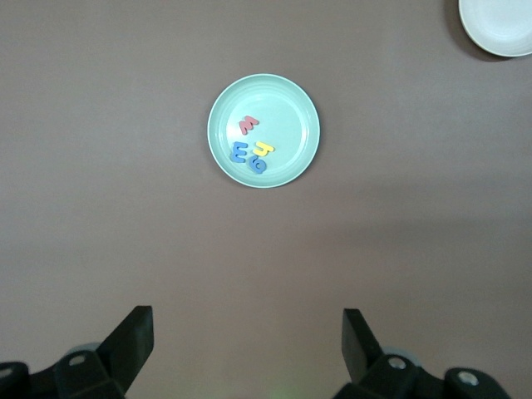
> Would you mind estimating how wide the green plate is?
7.9 inches
